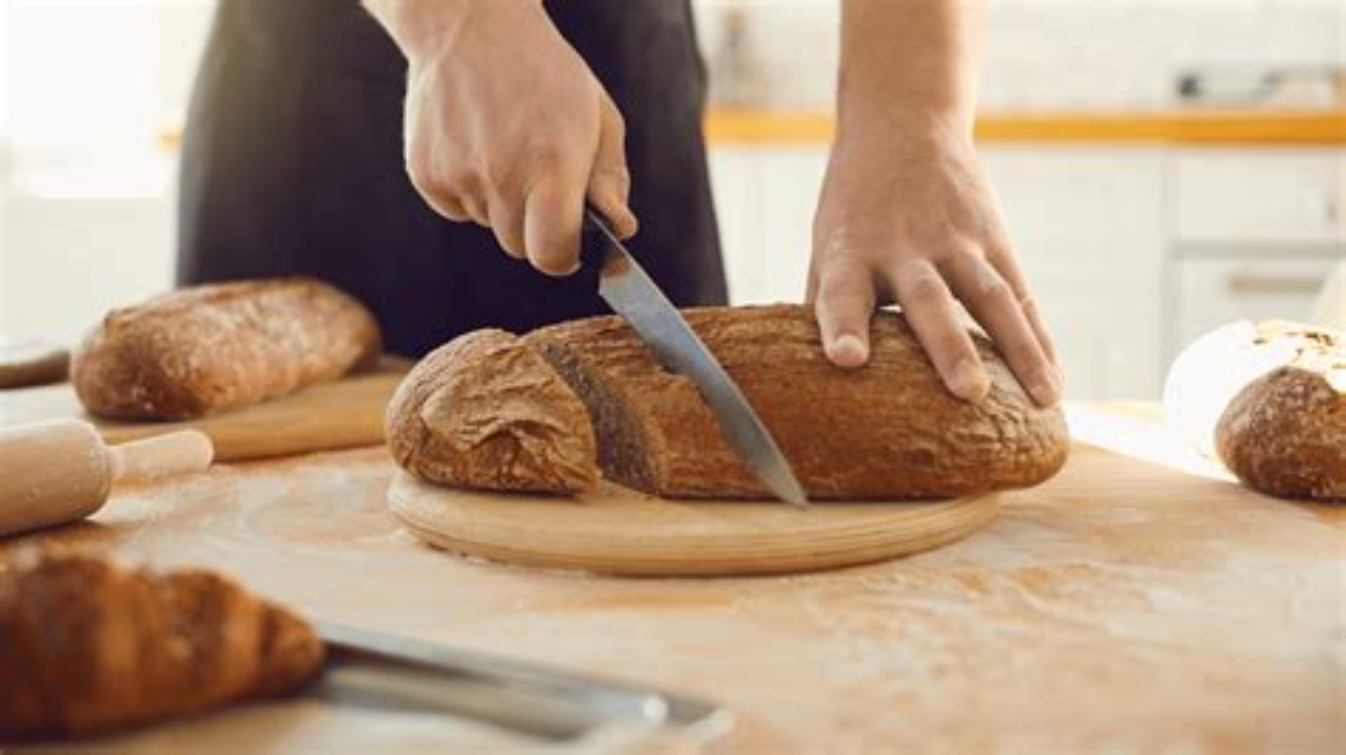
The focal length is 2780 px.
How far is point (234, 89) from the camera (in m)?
2.051
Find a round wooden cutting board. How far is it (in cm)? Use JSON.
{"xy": [674, 529], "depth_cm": 136.2}
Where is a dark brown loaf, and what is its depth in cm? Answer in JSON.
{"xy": [805, 410], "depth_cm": 145.0}
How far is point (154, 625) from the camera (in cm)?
111.7
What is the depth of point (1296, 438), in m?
1.491
